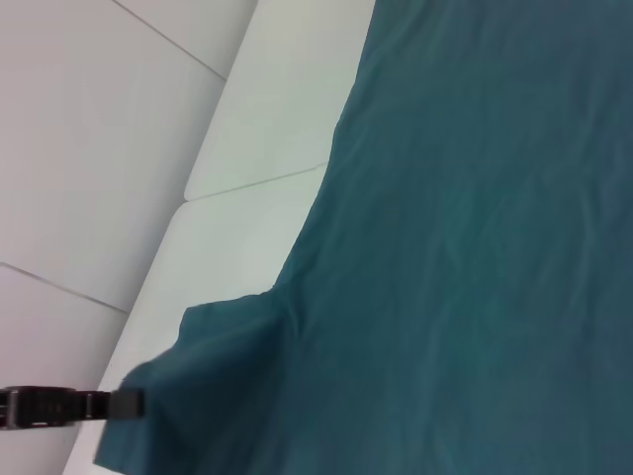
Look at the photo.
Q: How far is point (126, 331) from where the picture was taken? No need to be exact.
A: about 78 centimeters
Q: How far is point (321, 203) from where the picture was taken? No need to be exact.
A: about 54 centimeters
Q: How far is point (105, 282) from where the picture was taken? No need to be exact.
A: about 82 centimeters
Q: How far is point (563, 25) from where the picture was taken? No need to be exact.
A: about 42 centimeters
